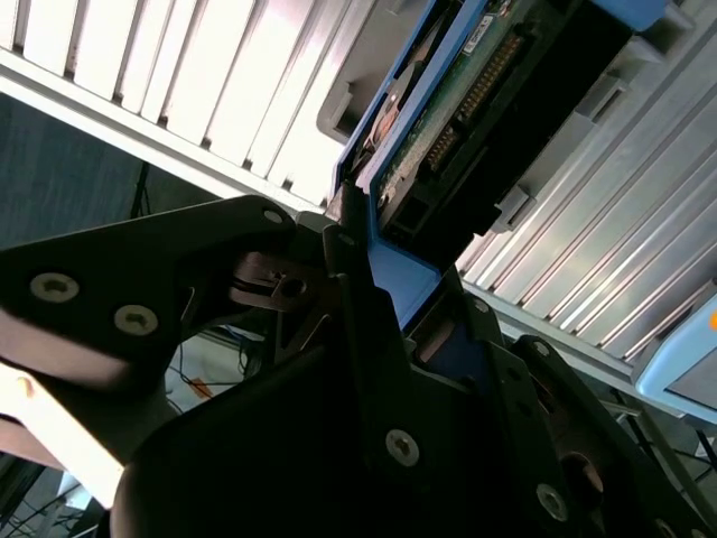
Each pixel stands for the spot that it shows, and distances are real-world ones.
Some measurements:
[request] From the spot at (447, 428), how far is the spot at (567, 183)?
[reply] About 38.9 centimetres
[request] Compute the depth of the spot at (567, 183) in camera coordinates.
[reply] About 40.9 centimetres
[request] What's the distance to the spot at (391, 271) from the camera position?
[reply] About 13.2 centimetres
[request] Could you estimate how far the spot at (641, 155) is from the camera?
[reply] About 39.6 centimetres
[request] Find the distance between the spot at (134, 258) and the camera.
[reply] About 8.0 centimetres
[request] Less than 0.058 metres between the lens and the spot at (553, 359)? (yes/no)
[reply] No
